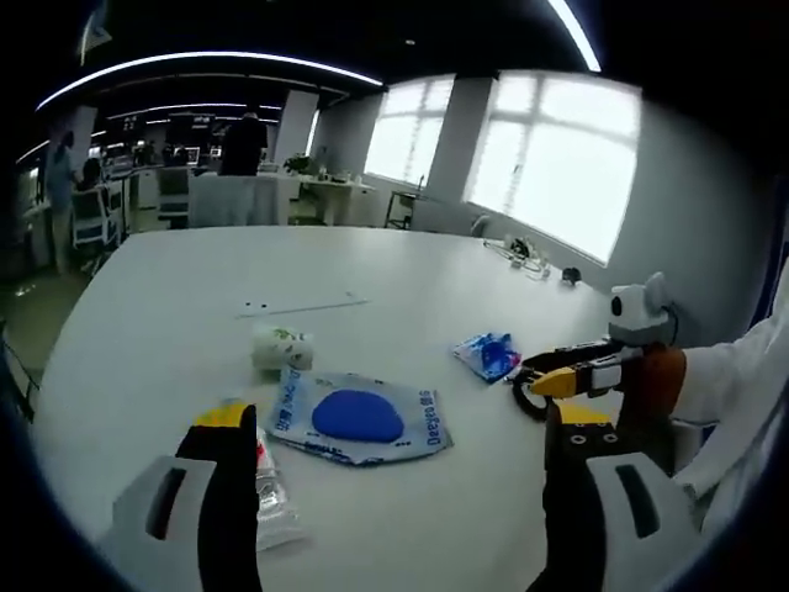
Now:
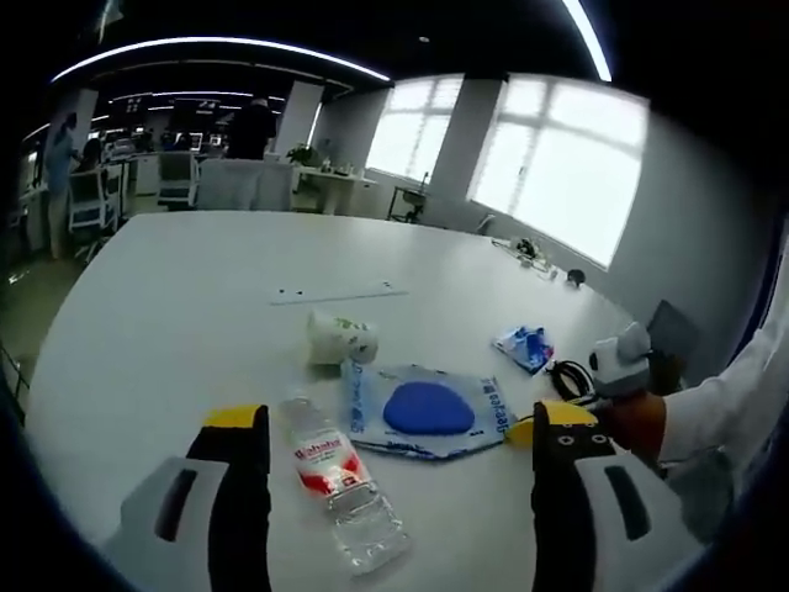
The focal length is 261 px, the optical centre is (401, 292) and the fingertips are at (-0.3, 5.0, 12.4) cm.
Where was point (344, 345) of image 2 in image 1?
[281, 354]
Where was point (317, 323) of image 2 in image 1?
[257, 335]
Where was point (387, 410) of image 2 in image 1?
[315, 413]
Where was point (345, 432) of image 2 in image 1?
[269, 429]
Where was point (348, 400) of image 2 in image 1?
[279, 402]
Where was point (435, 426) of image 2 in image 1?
[360, 432]
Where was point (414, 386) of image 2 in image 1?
[347, 394]
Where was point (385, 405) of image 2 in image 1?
[314, 408]
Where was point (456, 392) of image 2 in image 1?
[389, 402]
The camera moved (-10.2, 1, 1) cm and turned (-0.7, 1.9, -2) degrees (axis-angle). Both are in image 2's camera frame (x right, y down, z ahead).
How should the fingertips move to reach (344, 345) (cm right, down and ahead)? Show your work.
In image 1: (281, 354)
Lens distortion: too large to triangulate
Depth by eye: about 28.4 cm
Right of the camera: about -6.4 cm
Down from the camera: about 6.0 cm
Offset = (right, down, depth) - fingertips = (-6.4, 6.0, 28.4) - (-0.3, 5.0, 12.4) = (-6.1, 1.0, 16.0) cm
If I closed now, would that point be between the fingertips? no
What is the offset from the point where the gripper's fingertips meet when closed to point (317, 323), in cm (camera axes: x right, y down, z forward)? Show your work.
In image 1: (257, 335)
Lens distortion: too large to triangulate
Depth by eye: about 27.8 cm
Right of the camera: about -9.3 cm
Down from the camera: about 3.5 cm
Offset = (right, down, depth) - fingertips = (-9.3, 3.5, 27.8) - (-0.3, 5.0, 12.4) = (-9.0, -1.5, 15.4) cm
If I closed now, would that point be between the fingertips? no
